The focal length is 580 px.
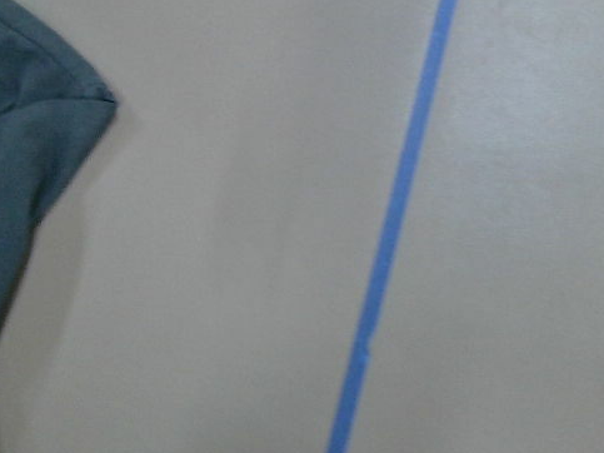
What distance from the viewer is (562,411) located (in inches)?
11.13

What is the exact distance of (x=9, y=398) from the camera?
1.063 ft

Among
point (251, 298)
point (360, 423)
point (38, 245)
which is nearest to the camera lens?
point (360, 423)

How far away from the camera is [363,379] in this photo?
29.9 cm

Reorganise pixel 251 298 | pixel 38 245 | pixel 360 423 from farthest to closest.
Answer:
pixel 38 245
pixel 251 298
pixel 360 423

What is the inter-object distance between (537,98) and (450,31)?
0.06 metres

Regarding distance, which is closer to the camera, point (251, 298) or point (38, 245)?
point (251, 298)

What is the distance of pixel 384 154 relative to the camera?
1.068ft

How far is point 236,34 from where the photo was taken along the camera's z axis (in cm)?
35.6

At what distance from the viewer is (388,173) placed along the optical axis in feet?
1.06

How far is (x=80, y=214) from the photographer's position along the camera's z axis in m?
0.34

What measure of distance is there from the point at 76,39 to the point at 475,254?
0.28 meters

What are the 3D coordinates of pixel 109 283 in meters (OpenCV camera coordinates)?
(-0.108, 0.032, 0.331)

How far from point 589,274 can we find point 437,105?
0.12 metres

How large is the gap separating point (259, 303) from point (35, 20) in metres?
0.23

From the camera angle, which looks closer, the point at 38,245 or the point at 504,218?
the point at 504,218

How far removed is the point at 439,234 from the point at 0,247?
240 millimetres

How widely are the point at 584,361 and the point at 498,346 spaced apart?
4.3 centimetres

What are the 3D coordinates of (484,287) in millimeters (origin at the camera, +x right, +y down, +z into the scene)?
(97, 32, 301)

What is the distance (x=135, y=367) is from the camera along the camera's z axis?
1.041 ft

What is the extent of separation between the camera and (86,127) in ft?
1.13

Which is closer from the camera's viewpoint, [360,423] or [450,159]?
[360,423]

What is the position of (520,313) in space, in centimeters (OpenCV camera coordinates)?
(11.4, 4.5, 29.6)
